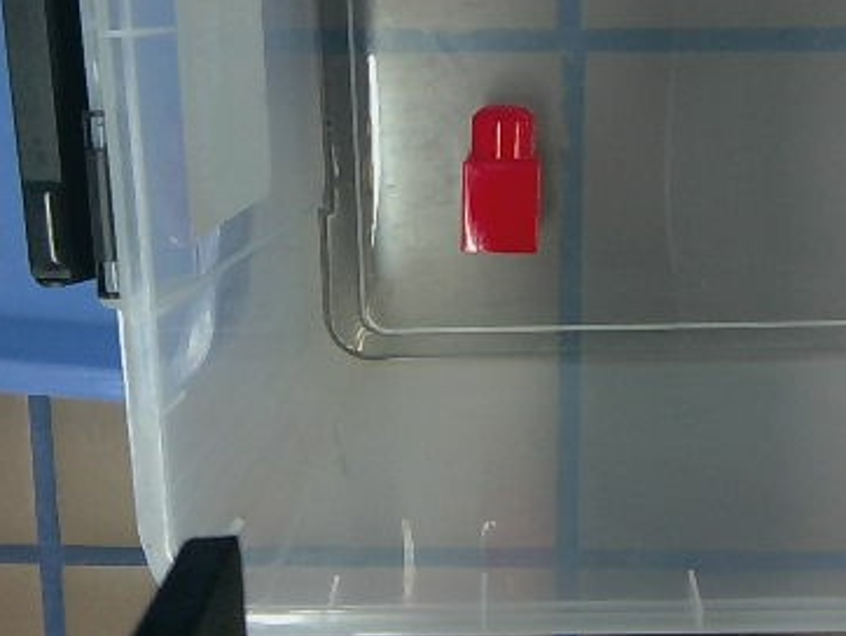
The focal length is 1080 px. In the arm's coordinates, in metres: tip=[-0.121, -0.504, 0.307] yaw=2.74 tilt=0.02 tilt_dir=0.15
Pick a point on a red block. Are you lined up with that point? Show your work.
Red block: pixel (501, 174)
Where the gripper would land: (531, 224)
Error right in the picture ~ -0.012 m
Error up in the picture ~ 0.020 m
Picture right, in the arm's axes = (cos(yaw), sin(yaw)) = (cos(2.74), sin(2.74)) = (-0.920, 0.391)
Picture up, in the arm's axes = (-sin(yaw), cos(yaw)) = (-0.391, -0.920)
Move = error right * picture right + error up * picture up = -0.012 * (-0.920, 0.391) + 0.020 * (-0.391, -0.920) = (0.003, -0.023) m
New position = tip + move = (-0.121, -0.504) + (0.003, -0.023) = (-0.118, -0.527) m
Length of the move = sqrt(0.003**2 + (-0.023)**2) = 0.023 m
Lined up (within 0.02 m)? 0.023 >= 0.02, so no
